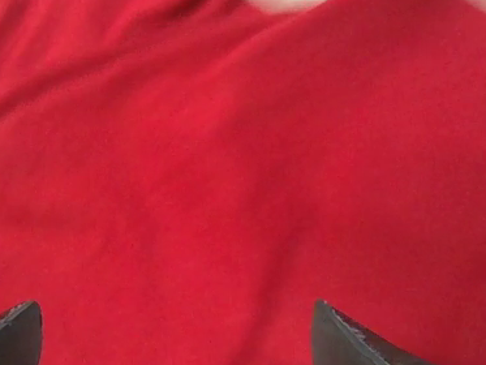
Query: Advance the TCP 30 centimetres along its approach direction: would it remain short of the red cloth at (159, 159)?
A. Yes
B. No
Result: B
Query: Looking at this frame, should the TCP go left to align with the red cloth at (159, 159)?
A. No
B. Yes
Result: B
